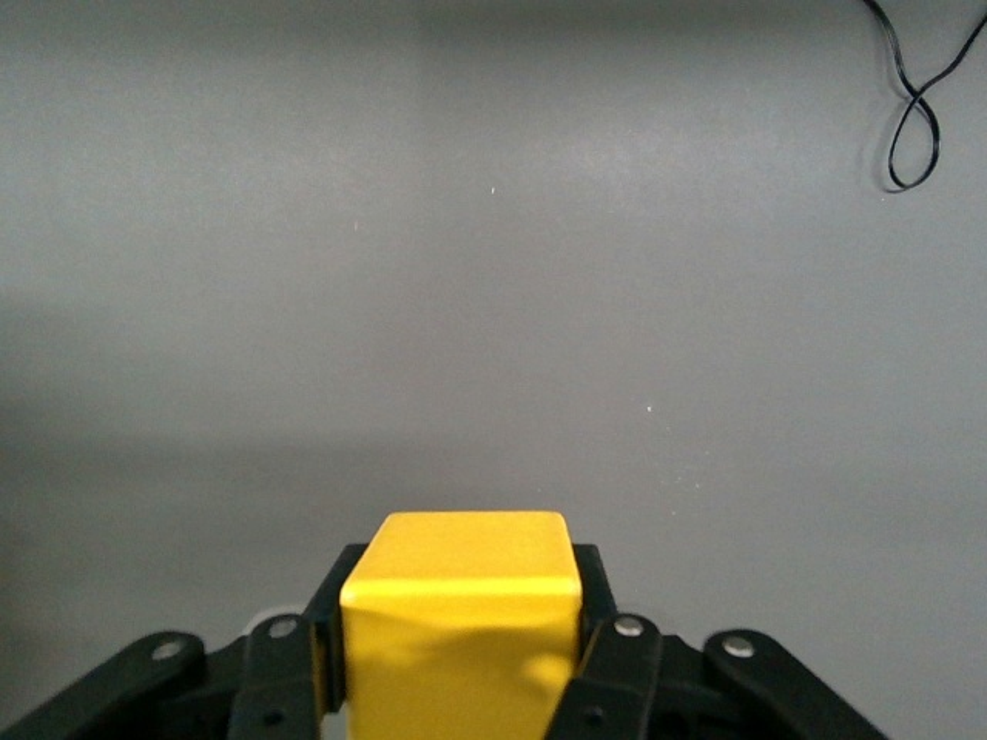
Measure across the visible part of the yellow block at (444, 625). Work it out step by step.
Actual span: about 4.7 cm
Endpoints: (344, 625), (577, 625)
Apparent span = 577 - 344 = 233 px
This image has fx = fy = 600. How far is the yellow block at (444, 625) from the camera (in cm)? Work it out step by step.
Distance from the camera = focal length * actual span / apparent span = 600 * 4.7 / 233 = 12.1 cm
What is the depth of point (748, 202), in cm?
50.1
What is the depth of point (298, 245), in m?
0.523
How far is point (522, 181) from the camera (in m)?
0.506
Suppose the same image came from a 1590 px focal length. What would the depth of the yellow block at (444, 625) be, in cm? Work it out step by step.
Distance from the camera = focal length * actual span / apparent span = 1590 * 4.7 / 233 = 32.1 cm
